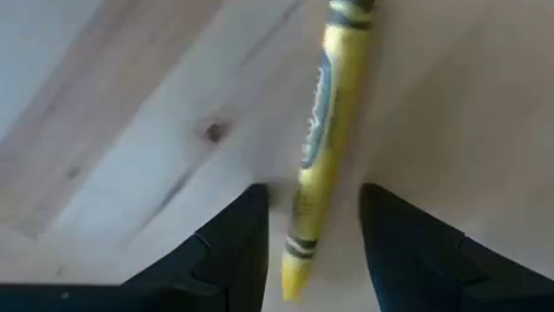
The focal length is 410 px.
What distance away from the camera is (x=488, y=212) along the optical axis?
106mm

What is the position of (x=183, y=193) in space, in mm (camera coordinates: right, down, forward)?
(-25, 10, 109)

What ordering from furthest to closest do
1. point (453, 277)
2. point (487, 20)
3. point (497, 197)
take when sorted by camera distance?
point (497, 197)
point (487, 20)
point (453, 277)

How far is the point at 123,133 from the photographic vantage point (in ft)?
0.331

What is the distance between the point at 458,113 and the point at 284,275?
0.063m

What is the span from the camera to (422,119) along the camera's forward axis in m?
0.095

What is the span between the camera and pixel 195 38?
0.089 meters

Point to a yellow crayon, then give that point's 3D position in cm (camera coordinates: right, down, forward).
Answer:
(322,119), at (1.0, -0.8, 9.2)

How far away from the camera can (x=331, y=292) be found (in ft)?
0.402

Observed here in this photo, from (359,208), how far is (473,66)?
0.145 feet

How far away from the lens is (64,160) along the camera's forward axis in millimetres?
106

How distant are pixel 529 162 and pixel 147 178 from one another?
9.5cm

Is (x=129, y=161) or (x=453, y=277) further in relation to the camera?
(x=129, y=161)

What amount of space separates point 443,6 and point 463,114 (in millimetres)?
26

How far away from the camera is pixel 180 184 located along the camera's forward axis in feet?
0.352

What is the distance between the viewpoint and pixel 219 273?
0.203ft

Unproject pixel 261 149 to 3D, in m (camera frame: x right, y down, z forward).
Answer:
(-0.004, -0.002, 0.101)

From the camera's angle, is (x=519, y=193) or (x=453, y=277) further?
(x=519, y=193)
